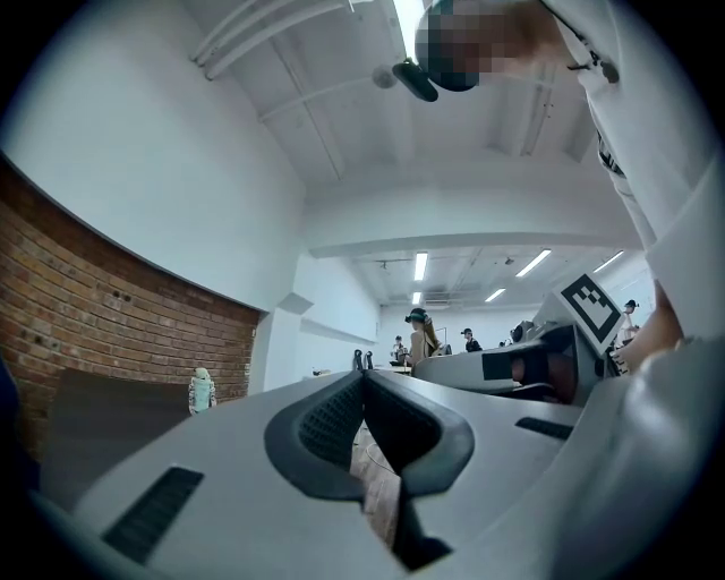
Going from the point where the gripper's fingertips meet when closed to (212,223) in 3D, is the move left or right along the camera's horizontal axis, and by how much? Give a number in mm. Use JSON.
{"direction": "left", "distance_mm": 1066}

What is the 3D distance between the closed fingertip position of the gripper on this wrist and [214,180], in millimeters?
1601

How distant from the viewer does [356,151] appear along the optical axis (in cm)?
190.2

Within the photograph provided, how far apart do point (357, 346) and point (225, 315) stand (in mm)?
3874

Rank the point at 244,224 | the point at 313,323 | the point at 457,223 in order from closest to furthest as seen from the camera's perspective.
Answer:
the point at 244,224
the point at 457,223
the point at 313,323

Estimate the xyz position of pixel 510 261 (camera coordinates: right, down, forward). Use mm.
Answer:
(3289, -523, 3062)

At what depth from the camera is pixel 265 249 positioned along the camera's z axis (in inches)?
59.78

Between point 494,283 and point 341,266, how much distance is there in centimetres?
486.7

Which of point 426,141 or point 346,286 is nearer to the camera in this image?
point 426,141

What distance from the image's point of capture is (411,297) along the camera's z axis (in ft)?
19.349

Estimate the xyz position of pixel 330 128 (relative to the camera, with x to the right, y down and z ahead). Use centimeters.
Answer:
(-35.2, -184.5, 160.1)

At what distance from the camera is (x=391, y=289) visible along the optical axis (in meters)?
5.570

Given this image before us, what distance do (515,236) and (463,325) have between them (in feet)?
17.107

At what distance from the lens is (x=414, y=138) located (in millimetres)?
1689

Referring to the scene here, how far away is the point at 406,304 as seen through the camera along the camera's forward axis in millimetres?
6225

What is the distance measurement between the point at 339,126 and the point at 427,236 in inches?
64.60

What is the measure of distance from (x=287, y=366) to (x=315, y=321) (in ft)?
2.777

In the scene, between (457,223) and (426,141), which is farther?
(426,141)

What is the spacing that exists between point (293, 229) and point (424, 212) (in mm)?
1484

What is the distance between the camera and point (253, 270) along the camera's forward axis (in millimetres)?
1375

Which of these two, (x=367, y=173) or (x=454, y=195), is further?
(x=367, y=173)

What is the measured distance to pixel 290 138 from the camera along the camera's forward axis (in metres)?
1.541

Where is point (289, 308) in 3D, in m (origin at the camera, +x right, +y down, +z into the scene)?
(-0.746, 0.251, 1.735)

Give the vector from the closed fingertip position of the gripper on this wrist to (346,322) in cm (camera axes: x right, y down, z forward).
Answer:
(-29.9, 71.5, 337.2)

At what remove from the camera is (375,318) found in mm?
5839

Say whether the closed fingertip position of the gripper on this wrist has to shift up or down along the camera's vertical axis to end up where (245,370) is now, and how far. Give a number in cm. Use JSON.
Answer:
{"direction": "down", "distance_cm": 74.9}

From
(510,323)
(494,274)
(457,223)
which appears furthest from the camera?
(510,323)
